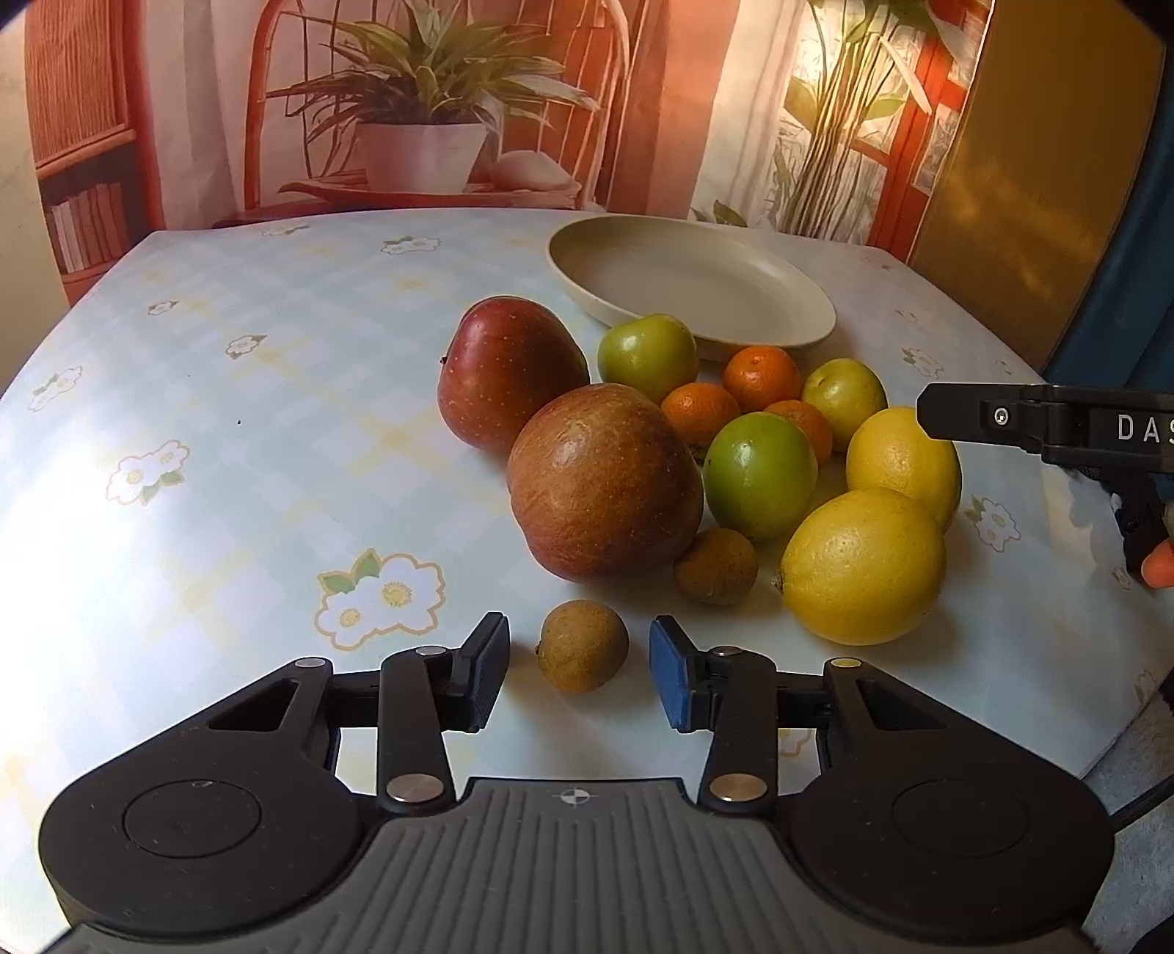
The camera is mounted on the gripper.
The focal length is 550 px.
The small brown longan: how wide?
24 millimeters
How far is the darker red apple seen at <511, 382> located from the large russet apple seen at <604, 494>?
61 millimeters
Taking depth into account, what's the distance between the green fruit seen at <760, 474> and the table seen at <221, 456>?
218 millimeters
